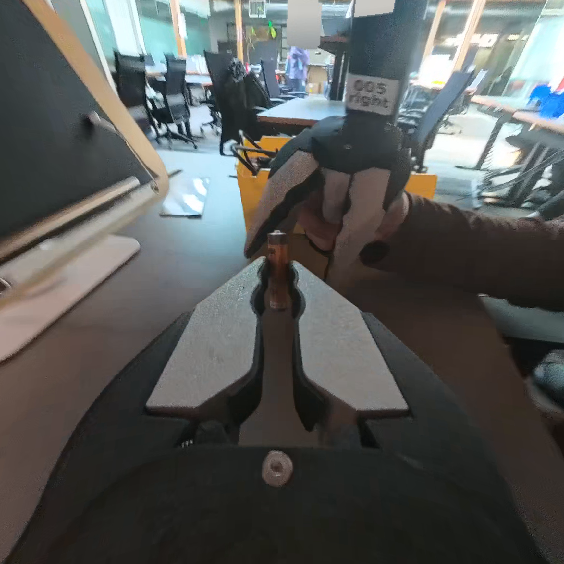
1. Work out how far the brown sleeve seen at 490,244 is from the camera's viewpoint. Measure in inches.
12.2
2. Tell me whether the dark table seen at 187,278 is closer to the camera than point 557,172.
Yes.
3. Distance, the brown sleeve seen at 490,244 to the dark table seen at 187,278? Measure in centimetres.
36.8
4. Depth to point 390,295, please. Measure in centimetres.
32.1
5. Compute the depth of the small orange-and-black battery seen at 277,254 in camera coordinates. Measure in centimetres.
13.9
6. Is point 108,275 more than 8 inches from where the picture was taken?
Yes.
